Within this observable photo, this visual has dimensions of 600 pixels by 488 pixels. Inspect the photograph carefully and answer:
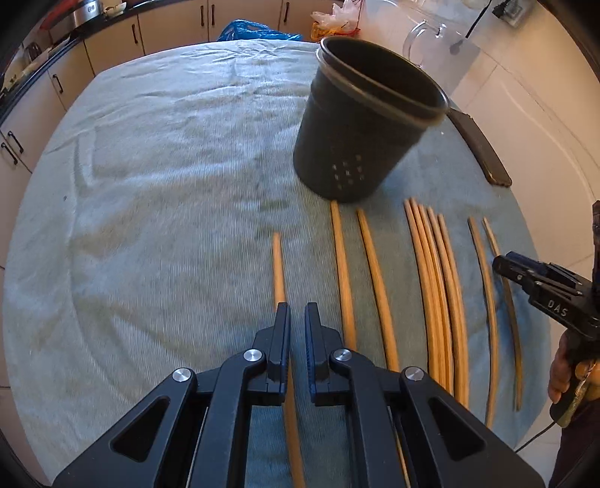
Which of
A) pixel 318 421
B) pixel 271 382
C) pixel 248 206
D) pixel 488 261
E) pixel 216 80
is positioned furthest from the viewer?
pixel 216 80

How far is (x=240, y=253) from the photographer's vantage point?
5.24 inches

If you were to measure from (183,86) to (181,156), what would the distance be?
124 mm

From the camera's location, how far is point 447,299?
5.75 inches

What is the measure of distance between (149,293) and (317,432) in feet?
0.415

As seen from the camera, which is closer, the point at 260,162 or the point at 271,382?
the point at 271,382

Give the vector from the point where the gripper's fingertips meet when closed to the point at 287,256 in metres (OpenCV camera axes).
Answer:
(-0.006, -0.031, 0.007)

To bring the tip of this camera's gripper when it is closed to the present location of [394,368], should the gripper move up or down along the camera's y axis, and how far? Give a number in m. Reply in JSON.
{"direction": "down", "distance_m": 0.036}

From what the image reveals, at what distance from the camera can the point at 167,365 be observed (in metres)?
0.102

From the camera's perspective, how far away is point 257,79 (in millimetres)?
205

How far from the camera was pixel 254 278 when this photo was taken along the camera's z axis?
0.129 meters

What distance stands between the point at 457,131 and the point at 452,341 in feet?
0.980

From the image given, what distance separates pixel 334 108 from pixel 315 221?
72mm

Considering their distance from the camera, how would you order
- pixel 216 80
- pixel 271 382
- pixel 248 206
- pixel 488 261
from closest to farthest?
pixel 271 382
pixel 248 206
pixel 488 261
pixel 216 80

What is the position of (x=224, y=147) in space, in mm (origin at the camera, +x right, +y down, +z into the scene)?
(-57, -80, 160)

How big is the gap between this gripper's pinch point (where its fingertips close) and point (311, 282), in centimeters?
1.8

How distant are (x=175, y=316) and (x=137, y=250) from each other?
0.165 ft

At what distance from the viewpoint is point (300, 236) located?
14.4 cm

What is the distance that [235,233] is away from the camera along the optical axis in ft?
0.449

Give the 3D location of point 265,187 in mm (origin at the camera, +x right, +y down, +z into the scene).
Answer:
(-22, -42, 152)

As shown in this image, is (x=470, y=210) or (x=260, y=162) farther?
(x=470, y=210)

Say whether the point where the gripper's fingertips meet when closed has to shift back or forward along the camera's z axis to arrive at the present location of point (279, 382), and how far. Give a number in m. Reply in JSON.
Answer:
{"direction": "back", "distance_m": 0.062}

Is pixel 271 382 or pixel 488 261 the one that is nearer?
pixel 271 382

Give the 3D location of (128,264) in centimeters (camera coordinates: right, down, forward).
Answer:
(-10.6, 0.9, 11.7)

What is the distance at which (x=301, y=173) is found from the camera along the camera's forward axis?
0.156 m

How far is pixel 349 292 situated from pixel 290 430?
88 mm

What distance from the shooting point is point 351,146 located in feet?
0.392
